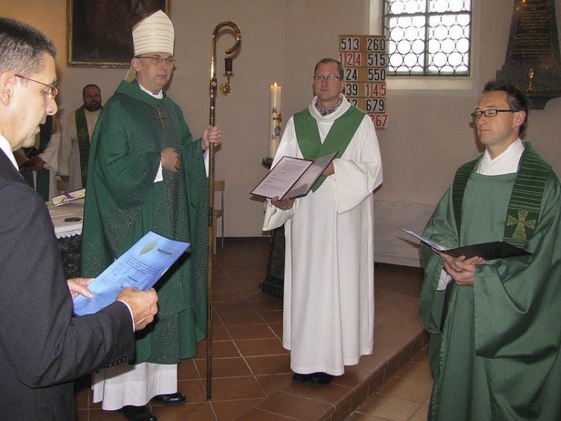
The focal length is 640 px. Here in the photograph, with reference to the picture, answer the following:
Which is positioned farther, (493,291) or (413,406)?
(413,406)

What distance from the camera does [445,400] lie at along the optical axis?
9.51ft

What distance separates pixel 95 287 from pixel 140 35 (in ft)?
6.61

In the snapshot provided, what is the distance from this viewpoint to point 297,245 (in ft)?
12.5

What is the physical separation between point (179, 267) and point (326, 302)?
34.6 inches

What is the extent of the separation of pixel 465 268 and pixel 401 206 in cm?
447

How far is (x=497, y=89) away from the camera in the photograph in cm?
286

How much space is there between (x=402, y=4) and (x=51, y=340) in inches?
271

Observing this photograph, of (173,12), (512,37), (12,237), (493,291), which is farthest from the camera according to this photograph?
(173,12)

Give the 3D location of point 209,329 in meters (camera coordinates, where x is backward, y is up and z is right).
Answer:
(-3.47, -0.64, -0.39)

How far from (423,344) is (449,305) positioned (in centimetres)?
202

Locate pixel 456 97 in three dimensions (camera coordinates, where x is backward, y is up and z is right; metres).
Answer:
(-6.87, 1.22, 1.90)

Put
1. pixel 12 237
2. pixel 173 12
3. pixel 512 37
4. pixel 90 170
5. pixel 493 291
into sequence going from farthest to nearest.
pixel 173 12 → pixel 512 37 → pixel 90 170 → pixel 493 291 → pixel 12 237

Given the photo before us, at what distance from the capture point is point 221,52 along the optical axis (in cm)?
771

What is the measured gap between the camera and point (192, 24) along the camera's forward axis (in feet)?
25.4

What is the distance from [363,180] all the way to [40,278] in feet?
8.58

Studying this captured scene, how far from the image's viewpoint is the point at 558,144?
631cm

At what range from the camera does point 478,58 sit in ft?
22.2

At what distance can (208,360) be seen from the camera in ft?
11.3

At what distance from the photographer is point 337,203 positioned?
3731 millimetres

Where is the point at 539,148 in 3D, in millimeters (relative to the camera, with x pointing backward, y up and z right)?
(-6392, 616, 2598)

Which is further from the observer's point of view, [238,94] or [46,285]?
[238,94]

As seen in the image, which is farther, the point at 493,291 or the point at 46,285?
the point at 493,291
